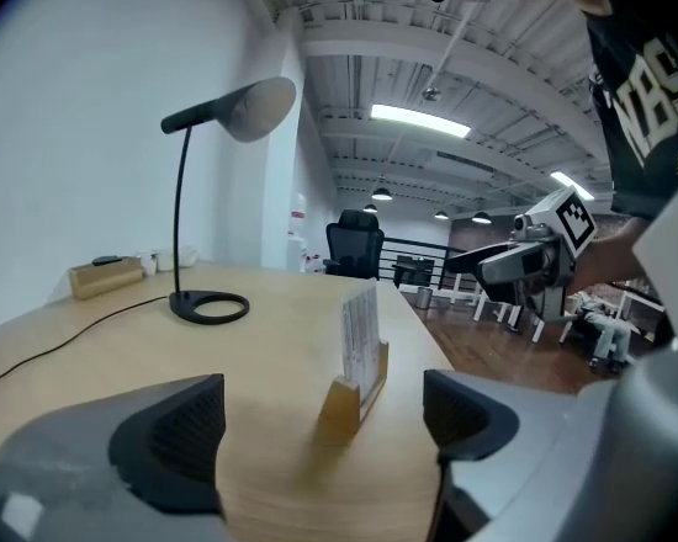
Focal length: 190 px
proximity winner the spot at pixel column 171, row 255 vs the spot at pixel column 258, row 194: the spot at pixel column 171, row 255
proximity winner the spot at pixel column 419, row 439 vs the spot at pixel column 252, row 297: the spot at pixel column 419, row 439
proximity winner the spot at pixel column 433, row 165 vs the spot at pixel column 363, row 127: the spot at pixel column 363, row 127
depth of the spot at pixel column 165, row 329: 9.7 in
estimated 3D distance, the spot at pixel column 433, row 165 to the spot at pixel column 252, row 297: 172.5 in
